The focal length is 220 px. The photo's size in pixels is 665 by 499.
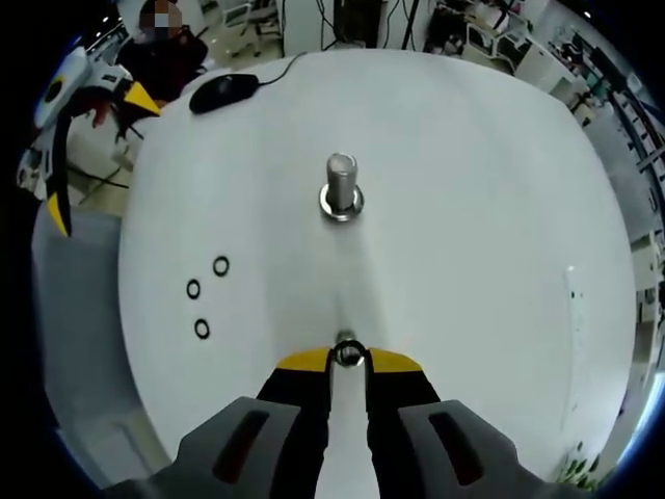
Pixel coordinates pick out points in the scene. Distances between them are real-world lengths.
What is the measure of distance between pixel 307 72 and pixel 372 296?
315 mm

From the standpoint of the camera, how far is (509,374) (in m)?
0.152

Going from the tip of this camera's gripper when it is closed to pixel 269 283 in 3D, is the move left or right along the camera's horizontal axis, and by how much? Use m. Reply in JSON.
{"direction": "left", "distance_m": 0.062}

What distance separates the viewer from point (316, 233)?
0.601 ft

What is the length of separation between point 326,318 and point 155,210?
0.763ft

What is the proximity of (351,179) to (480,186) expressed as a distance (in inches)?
6.44

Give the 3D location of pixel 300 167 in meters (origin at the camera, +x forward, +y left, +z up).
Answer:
(0.198, 0.038, 0.082)

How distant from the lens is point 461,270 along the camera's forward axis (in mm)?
177

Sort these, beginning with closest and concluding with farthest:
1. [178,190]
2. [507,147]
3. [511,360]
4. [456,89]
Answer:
1. [511,360]
2. [178,190]
3. [507,147]
4. [456,89]

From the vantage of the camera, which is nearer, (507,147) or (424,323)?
(424,323)

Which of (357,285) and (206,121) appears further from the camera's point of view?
(206,121)

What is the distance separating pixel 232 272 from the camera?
17.5 centimetres

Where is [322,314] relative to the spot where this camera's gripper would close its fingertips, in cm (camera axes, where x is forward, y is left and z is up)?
(4.3, 1.8, 1.4)

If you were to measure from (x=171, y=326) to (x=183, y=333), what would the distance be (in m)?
0.017

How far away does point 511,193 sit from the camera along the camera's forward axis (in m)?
0.198

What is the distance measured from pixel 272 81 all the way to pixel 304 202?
216 millimetres

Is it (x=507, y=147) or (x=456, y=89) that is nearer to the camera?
(x=507, y=147)

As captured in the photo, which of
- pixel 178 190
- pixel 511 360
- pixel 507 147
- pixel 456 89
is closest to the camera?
pixel 511 360

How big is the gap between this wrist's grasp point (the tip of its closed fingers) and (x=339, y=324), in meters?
0.042

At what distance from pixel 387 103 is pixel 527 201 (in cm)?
21.5

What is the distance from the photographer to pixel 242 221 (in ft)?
0.607

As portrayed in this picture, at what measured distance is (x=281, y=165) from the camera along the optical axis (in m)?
0.198

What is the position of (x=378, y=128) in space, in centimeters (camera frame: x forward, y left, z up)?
(21.1, -4.2, 13.7)

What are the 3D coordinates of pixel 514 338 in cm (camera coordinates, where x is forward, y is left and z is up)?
(16.1, -17.9, -8.6)

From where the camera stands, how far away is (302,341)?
6.43 inches

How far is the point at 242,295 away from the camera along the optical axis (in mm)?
171

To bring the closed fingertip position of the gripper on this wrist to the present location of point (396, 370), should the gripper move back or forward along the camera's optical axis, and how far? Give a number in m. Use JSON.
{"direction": "back", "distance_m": 0.042}
